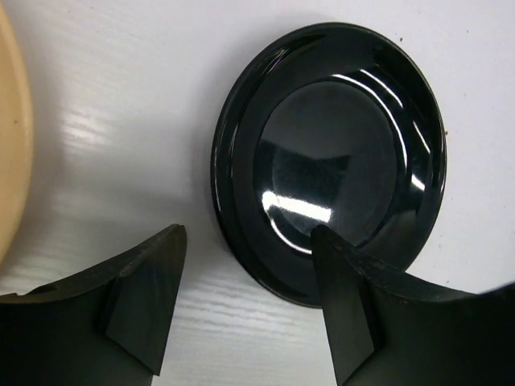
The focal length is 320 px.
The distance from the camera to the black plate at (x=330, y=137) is 17.0 cm.
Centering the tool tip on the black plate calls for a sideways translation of 4.4 cm right.
